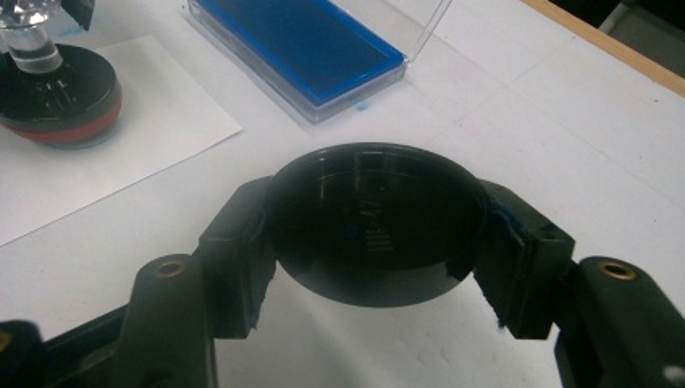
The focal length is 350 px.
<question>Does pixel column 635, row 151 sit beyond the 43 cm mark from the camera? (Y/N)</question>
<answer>N</answer>
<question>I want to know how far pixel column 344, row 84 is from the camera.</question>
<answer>Roughly 21.5 cm from the viewpoint.</answer>
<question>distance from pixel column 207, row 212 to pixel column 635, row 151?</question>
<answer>29.6 cm or so.</answer>
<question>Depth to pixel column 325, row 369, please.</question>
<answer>Close to 13.8 cm.</answer>
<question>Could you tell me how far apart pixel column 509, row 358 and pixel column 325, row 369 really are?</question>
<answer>About 8.2 cm, straight-line.</answer>
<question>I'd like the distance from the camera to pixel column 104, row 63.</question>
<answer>Depth: 16.0 cm.</answer>
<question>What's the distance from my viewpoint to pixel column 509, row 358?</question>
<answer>15.3 cm, roughly.</answer>
